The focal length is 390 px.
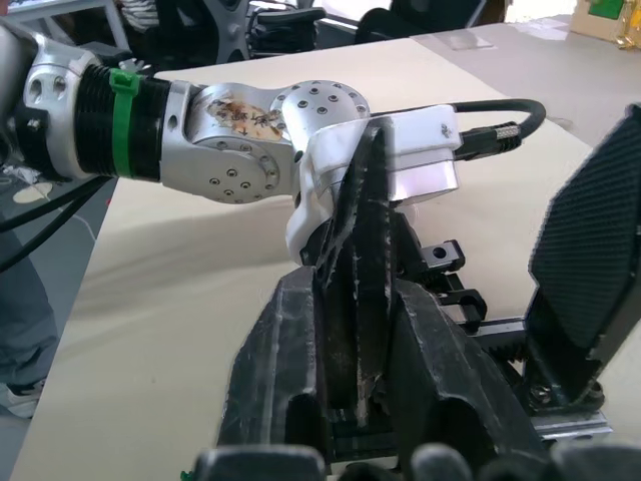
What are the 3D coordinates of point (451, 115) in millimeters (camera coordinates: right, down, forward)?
(38, -36, 117)

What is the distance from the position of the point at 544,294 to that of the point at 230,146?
0.158 m

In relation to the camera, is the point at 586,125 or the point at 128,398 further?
the point at 586,125

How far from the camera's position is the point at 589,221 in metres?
0.080

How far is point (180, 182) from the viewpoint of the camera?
21.5cm

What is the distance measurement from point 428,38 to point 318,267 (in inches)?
25.04

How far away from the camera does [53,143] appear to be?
0.185 metres

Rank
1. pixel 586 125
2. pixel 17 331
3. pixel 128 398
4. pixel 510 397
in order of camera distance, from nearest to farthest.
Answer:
1. pixel 510 397
2. pixel 128 398
3. pixel 586 125
4. pixel 17 331

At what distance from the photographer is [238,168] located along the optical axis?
0.692 ft

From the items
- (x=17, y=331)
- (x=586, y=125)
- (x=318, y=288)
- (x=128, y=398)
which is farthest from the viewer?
(x=17, y=331)

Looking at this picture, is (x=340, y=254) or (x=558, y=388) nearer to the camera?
(x=340, y=254)

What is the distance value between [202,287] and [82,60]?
0.132 metres

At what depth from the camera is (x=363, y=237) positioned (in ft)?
0.251

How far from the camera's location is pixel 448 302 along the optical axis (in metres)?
0.129

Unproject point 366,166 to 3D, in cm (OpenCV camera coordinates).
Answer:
(0.8, -1.4, 7.9)

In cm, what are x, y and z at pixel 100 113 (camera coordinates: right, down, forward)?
(-10.6, -5.8, 18.4)

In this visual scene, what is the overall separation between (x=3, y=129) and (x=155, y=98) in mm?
68

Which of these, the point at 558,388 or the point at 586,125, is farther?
the point at 586,125

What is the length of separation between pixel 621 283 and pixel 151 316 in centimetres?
21.4

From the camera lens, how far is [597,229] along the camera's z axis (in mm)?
79

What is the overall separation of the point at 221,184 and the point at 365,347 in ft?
0.535

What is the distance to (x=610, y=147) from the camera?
7.2 centimetres

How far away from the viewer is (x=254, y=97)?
0.211m
